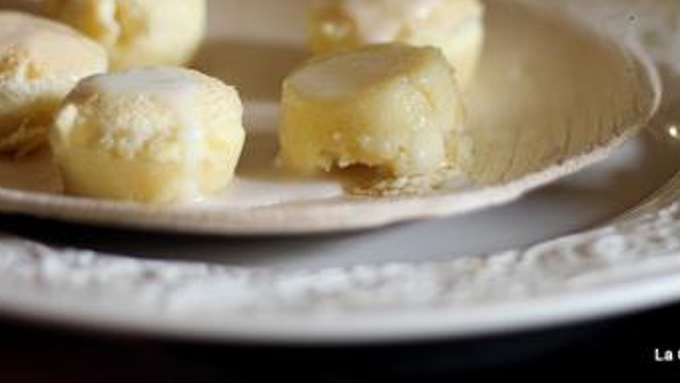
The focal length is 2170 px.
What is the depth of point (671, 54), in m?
0.628
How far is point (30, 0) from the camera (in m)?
0.628
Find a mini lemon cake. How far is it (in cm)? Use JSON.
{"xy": [148, 136], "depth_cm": 50.6}
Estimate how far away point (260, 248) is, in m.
0.504
